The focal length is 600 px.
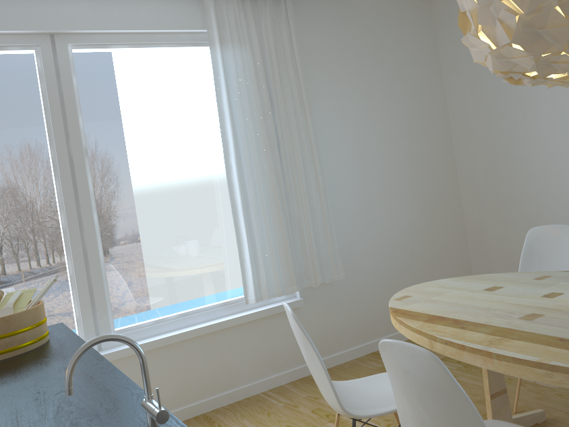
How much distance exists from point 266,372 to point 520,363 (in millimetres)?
2473

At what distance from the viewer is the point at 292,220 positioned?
4151 millimetres

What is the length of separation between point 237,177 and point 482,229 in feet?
7.20

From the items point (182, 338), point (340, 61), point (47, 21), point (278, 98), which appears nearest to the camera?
point (47, 21)

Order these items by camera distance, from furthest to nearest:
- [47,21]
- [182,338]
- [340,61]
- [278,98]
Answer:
1. [340,61]
2. [278,98]
3. [182,338]
4. [47,21]

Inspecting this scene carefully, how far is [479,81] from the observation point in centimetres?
466

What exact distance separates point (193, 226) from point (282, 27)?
1541mm

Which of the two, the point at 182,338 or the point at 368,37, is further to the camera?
the point at 368,37

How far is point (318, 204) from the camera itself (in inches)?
169

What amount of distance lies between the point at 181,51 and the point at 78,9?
69 centimetres

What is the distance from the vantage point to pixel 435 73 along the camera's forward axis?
16.2 ft

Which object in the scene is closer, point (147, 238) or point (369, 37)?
point (147, 238)

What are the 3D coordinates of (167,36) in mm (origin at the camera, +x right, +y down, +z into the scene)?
(-771, -1164, 3899)

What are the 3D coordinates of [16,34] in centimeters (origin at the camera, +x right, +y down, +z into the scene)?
(-156, -104, 347)

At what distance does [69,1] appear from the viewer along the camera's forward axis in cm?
355

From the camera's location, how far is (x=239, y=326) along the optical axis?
404 cm

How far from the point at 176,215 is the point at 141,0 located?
1.40 meters

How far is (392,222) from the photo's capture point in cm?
469

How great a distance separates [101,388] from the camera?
1.55 meters

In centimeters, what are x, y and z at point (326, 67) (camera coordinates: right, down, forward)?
(32, -110, 442)

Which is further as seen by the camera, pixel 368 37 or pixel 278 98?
pixel 368 37

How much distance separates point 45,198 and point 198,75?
127 centimetres

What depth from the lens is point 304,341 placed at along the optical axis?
231 centimetres
